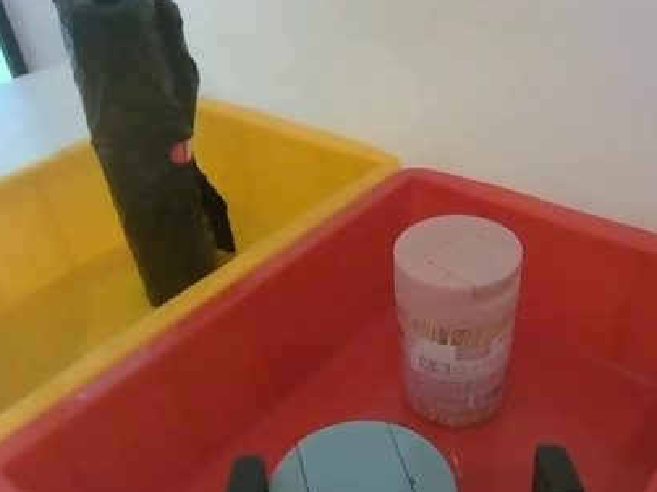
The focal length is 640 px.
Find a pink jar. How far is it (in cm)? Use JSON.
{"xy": [457, 262], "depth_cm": 23.8}
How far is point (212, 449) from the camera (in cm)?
27.0
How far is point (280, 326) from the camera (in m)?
0.28
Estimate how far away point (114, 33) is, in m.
0.25
